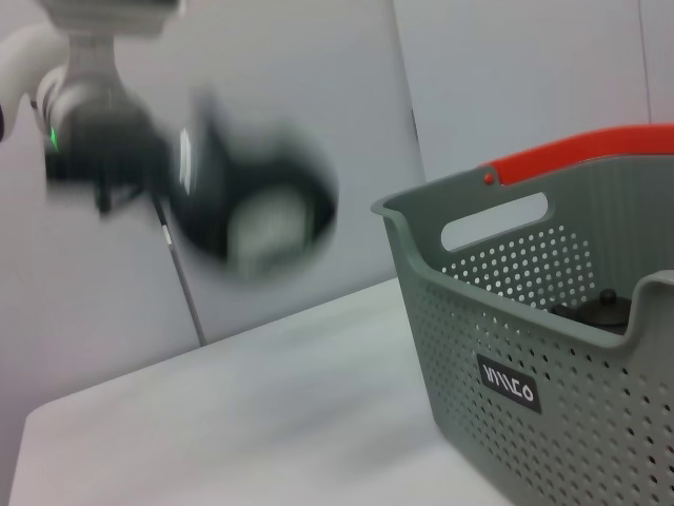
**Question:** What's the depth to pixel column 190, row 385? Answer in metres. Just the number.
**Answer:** 0.747

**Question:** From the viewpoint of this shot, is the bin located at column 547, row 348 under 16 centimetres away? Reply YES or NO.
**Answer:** NO

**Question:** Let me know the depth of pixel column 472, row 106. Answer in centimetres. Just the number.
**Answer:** 78.3

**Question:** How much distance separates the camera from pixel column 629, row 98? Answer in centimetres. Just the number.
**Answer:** 57.9

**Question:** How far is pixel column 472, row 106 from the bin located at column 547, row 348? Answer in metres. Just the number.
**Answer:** 0.513

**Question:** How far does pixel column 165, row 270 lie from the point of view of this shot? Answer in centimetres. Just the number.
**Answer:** 84.6

